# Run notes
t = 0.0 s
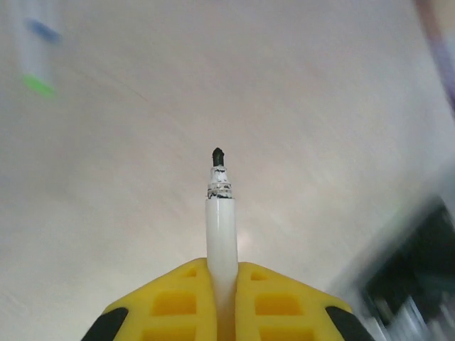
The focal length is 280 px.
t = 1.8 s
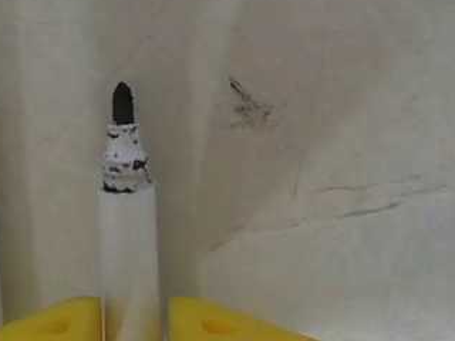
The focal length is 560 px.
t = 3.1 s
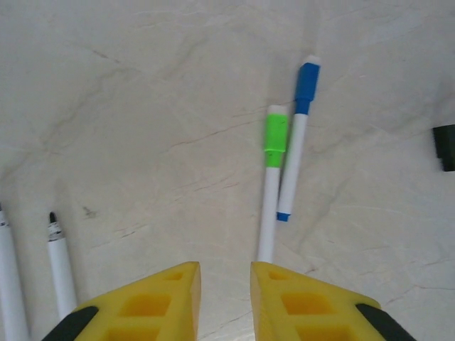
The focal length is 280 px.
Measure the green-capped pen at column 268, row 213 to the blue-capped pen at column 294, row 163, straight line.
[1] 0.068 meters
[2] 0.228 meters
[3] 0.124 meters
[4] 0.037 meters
4
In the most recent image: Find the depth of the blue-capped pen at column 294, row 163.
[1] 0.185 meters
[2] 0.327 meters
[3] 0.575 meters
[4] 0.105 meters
1
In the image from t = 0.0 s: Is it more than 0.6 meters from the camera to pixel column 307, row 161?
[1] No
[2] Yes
1
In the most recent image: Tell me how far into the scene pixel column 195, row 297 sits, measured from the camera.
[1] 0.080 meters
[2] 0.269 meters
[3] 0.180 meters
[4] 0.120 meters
1
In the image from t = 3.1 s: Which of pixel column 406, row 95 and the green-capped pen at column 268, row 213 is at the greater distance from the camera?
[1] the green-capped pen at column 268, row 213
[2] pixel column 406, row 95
2
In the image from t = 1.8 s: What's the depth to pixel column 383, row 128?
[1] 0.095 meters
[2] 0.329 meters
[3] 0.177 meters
1
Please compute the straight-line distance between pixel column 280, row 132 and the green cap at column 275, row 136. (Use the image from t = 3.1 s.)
0.004 meters
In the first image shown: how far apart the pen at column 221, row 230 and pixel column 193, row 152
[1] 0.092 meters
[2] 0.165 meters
2
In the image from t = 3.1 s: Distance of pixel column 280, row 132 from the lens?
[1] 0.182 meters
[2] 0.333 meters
1
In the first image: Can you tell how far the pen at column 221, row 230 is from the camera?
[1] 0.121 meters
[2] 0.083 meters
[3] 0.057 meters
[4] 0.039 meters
2
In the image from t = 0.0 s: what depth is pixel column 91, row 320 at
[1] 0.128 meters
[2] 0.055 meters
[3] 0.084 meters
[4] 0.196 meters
4
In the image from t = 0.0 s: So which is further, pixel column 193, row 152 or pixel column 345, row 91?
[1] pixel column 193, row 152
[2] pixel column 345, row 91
2
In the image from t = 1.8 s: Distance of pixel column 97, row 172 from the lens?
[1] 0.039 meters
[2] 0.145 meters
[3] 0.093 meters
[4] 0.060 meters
3
